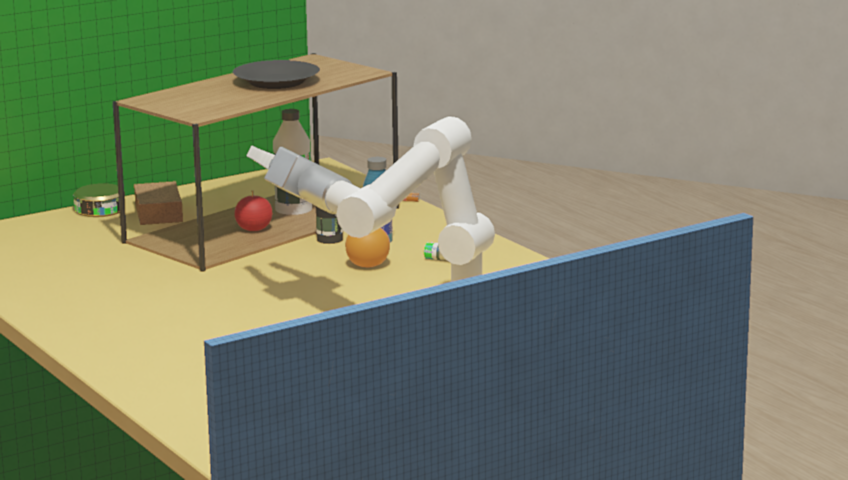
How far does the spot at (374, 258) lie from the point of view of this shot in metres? Looks like 3.12 metres.
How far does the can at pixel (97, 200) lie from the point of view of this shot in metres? Looks like 3.38 metres.
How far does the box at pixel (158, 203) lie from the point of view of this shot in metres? Looks like 3.35 metres.
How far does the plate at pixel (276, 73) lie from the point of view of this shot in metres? Looks like 3.33 metres.
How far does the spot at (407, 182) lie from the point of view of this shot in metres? Looks like 2.82 metres.
